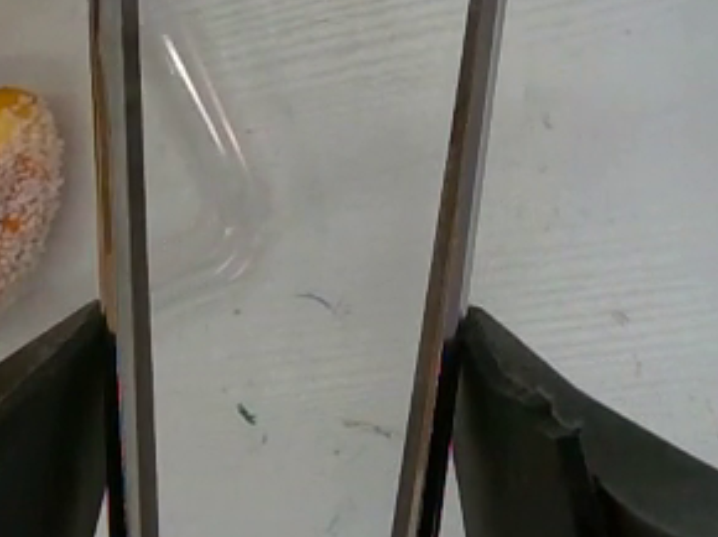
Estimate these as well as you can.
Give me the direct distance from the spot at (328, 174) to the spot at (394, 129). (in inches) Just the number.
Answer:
1
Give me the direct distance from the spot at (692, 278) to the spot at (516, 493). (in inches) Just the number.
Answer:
9
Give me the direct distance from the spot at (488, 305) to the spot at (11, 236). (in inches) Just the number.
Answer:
6
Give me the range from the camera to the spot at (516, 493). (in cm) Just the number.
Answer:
10
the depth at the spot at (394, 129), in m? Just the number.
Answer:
0.30
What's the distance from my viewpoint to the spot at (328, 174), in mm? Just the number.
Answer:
306
